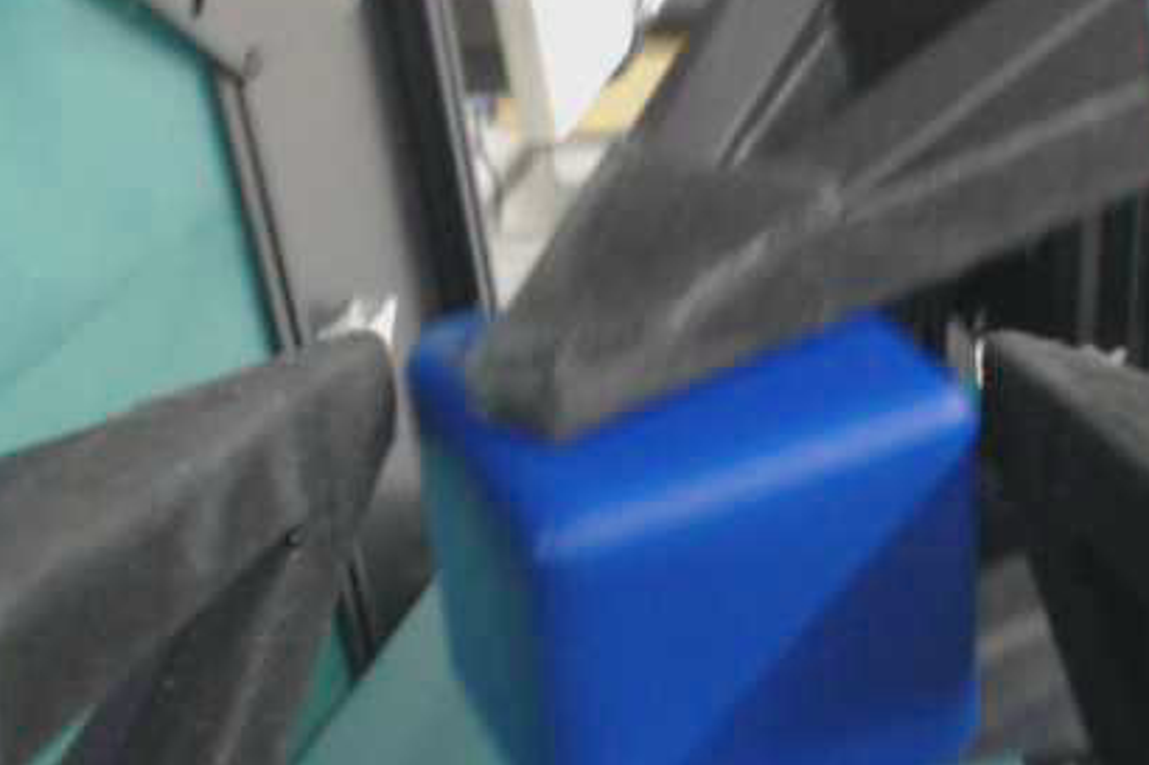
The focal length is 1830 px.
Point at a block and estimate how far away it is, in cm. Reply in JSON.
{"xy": [707, 589], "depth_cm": 14.3}
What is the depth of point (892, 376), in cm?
15.2
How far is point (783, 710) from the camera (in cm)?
15.1
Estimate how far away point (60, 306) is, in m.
0.516
